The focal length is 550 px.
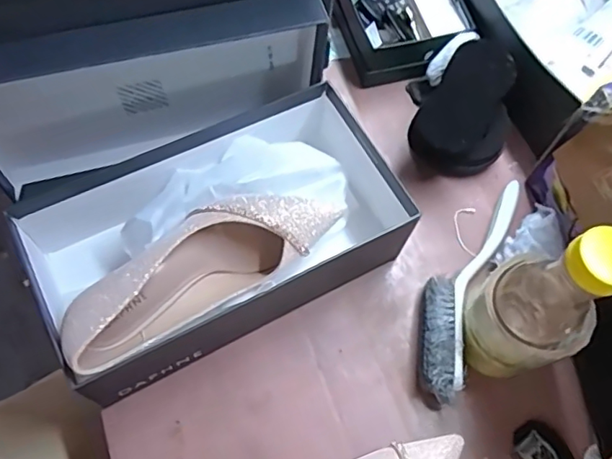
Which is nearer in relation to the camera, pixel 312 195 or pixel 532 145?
pixel 312 195

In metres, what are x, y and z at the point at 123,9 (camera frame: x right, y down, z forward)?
(-0.139, -0.168, 0.420)

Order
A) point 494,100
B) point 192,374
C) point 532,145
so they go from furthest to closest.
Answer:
point 532,145, point 494,100, point 192,374

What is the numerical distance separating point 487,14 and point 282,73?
233 mm

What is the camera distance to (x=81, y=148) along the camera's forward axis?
0.543 m

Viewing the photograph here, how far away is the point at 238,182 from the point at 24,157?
218 mm

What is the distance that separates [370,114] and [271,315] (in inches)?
10.21

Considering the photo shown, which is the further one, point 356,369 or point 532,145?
point 532,145

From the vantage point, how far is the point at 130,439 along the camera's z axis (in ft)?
1.463

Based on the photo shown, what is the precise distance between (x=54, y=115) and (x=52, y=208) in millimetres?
90

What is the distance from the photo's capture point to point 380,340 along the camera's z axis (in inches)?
19.64

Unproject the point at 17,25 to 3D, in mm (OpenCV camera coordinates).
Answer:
(-208, -147, 398)

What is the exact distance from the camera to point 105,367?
15.09 inches

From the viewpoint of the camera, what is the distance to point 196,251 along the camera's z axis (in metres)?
0.461

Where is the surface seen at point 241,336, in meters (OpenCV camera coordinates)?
(-0.057, 0.096, 0.490)

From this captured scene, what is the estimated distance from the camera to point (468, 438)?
0.471 metres

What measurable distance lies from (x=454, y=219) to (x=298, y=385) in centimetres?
22.7

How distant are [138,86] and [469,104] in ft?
1.024

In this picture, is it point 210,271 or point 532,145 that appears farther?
point 532,145

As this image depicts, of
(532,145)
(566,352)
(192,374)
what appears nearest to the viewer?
(566,352)

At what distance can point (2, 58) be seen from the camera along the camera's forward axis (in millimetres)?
399

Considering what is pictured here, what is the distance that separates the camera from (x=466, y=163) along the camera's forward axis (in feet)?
1.807

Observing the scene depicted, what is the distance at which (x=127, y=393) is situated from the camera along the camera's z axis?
45.7 cm
